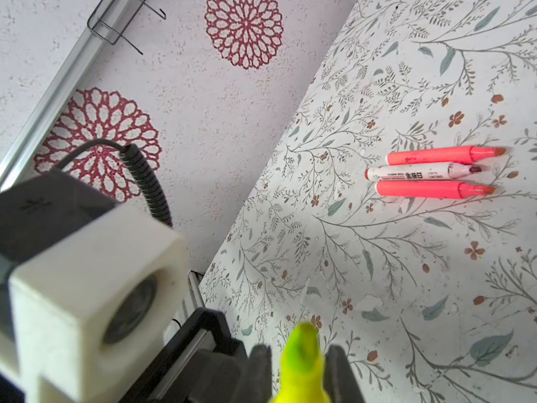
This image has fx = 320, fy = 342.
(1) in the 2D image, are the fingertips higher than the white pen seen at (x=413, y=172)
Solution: No
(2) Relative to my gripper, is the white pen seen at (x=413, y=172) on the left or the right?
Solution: Right
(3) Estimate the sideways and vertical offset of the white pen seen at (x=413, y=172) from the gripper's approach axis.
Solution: 11.7 centimetres right and 4.6 centimetres down
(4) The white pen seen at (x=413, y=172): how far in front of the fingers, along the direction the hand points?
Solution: 22.3 centimetres
